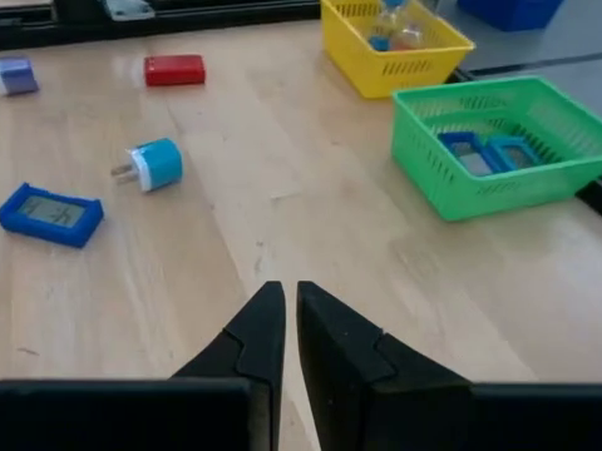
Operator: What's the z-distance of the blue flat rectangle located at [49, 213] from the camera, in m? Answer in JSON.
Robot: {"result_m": 0.282}
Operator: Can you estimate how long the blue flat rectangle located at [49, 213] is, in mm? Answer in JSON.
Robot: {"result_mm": 67}
